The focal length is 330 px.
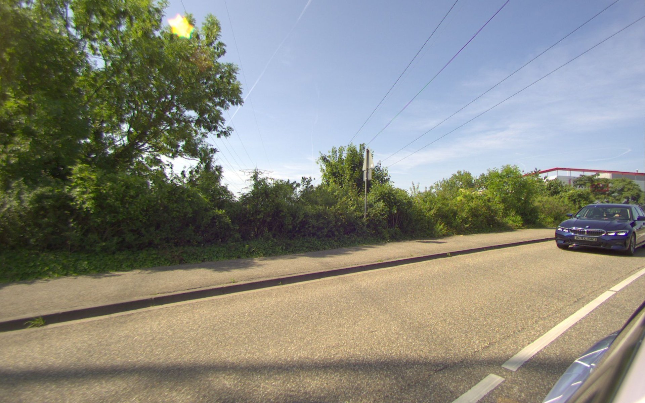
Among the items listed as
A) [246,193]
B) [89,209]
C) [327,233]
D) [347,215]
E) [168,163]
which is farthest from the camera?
[168,163]

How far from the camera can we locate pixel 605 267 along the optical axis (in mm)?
7443

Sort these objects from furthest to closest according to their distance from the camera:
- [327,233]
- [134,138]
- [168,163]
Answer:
[168,163]
[134,138]
[327,233]

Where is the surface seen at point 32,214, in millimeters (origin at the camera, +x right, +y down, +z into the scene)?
(-5384, 302, 6286)

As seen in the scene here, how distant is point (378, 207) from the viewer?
11626 mm

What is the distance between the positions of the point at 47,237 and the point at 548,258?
442 inches

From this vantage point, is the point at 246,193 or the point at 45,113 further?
the point at 246,193

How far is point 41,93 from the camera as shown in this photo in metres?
6.84

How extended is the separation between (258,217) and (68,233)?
13.0ft

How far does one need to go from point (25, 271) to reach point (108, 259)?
121 centimetres

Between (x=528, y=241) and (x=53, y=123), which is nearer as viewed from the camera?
(x=53, y=123)

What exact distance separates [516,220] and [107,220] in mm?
18574

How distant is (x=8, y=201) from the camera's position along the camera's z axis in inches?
234

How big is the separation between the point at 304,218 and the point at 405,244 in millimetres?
3419

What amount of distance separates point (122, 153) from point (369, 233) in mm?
8060

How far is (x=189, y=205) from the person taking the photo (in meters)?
7.46

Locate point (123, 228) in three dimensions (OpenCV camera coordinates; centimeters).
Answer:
(-396, 61, 678)

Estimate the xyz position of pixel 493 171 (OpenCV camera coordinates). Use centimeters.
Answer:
(1021, -147, 1942)

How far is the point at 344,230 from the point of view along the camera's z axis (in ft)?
34.1

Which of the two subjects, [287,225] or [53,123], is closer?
[53,123]

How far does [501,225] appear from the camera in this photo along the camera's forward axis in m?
16.5

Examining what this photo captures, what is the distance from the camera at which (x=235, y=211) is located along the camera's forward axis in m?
8.27

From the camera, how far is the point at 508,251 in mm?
9670
